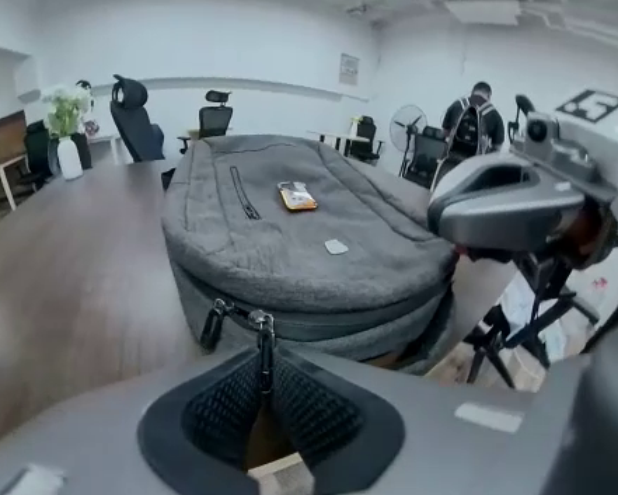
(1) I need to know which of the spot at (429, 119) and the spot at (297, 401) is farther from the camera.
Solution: The spot at (429, 119).
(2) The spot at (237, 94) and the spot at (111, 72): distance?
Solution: 5.9 feet.
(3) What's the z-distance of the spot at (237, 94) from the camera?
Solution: 8.4 feet.
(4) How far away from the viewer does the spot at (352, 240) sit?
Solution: 0.7 feet.
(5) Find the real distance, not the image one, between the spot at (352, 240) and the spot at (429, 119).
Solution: 12.0 feet.
